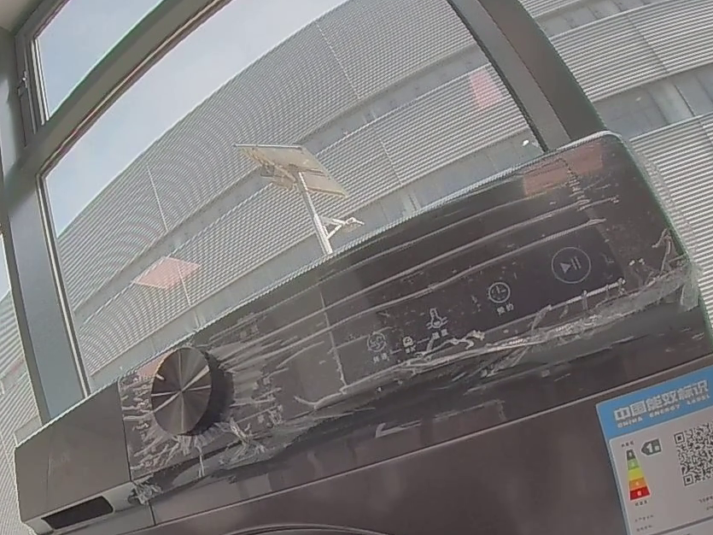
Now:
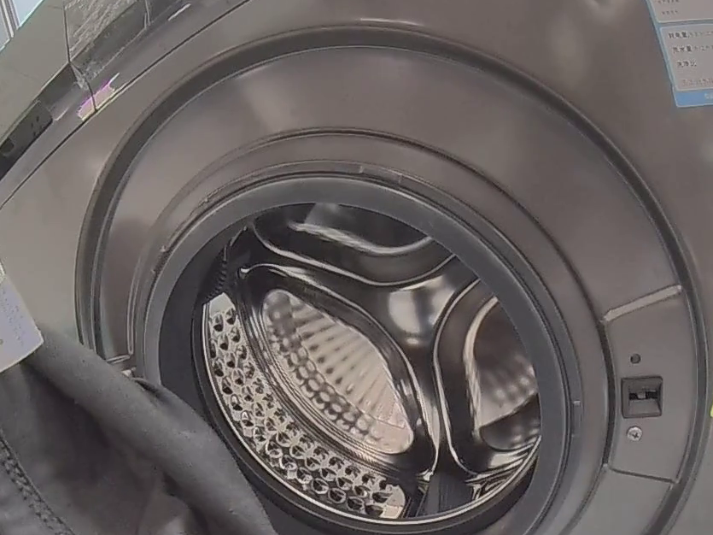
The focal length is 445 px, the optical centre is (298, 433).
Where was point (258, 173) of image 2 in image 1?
out of view
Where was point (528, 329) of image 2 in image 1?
out of view
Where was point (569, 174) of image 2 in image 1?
out of view
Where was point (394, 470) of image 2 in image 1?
out of view
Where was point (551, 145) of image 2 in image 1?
out of view
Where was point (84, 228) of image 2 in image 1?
out of view
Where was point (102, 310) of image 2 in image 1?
out of view
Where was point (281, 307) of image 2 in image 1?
out of view
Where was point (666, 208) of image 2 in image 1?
out of view
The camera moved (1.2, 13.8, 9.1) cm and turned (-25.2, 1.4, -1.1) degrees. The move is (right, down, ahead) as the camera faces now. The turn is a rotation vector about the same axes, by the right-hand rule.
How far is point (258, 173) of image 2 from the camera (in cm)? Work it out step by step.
Match in image 1: out of view, so can't triangulate
Depth by eye ≈ 23.3 cm
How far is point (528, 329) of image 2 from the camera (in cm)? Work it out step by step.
Match in image 1: out of view, so can't triangulate
Depth by eye ≈ 21.1 cm
